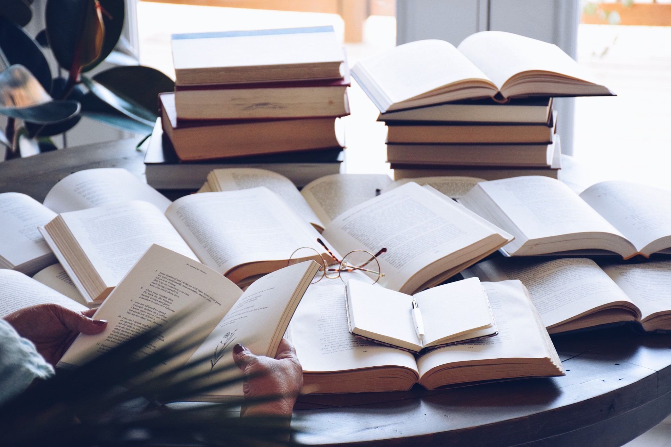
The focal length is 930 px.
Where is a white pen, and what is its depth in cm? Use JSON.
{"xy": [418, 321], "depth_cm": 112.0}
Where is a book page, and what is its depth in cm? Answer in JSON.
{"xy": [158, 307], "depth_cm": 106.5}
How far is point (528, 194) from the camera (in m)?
1.366
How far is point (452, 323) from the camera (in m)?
1.107
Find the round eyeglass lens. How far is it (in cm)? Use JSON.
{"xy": [360, 267], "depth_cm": 127.2}
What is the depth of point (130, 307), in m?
1.063
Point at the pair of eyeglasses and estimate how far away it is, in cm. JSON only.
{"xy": [343, 267], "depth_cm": 126.7}
